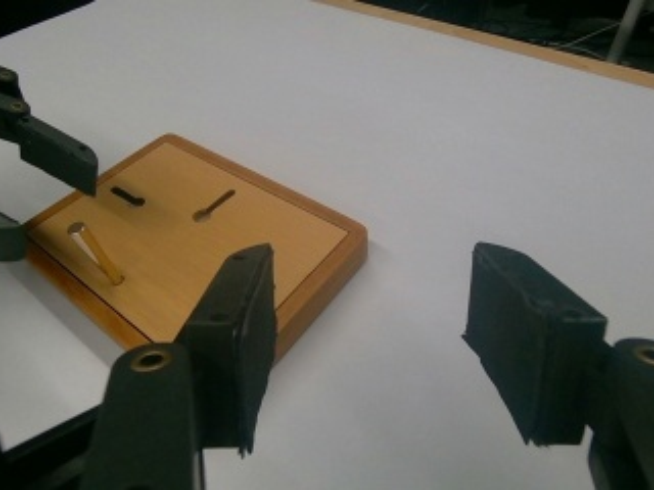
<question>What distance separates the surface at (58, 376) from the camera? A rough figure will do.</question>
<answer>22cm</answer>
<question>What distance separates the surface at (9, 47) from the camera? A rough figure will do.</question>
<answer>46cm</answer>
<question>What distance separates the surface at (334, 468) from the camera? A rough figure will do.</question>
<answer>18cm</answer>
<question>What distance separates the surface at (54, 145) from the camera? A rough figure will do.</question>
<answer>21cm</answer>
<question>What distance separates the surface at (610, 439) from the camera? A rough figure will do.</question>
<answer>6cm</answer>
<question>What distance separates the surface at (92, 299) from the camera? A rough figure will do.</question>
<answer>22cm</answer>
